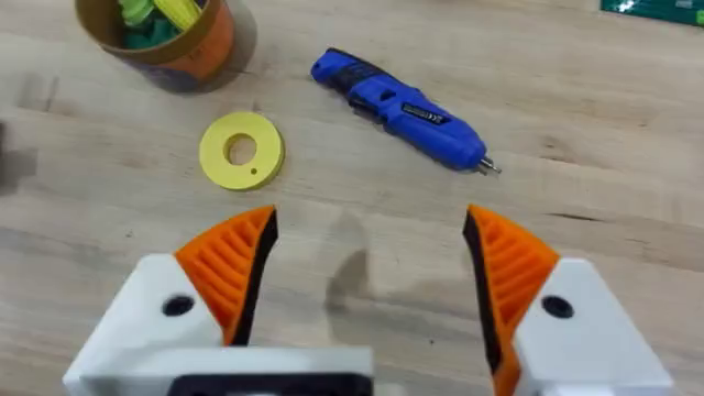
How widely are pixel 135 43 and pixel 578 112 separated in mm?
486

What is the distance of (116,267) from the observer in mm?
427

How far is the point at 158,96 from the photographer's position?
470 mm

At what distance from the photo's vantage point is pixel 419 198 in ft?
1.412

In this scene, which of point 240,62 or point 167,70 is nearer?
point 167,70

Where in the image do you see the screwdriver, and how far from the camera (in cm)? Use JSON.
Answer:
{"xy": [402, 107], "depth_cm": 40.8}

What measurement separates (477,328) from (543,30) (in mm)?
346

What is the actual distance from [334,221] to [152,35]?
279 millimetres

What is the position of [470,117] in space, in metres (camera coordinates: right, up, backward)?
(0.126, 0.083, -0.449)

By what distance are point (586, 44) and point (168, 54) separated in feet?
1.483

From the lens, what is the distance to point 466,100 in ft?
1.487

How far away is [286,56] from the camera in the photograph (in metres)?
0.475

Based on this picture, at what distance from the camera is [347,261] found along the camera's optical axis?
0.419 metres

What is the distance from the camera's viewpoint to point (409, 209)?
42.8 centimetres

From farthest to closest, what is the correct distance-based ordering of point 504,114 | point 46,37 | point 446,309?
1. point 46,37
2. point 504,114
3. point 446,309

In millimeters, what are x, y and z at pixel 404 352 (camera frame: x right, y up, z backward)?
(47, -158, -397)

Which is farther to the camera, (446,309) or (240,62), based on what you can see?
(240,62)

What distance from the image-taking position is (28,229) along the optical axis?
0.440 m
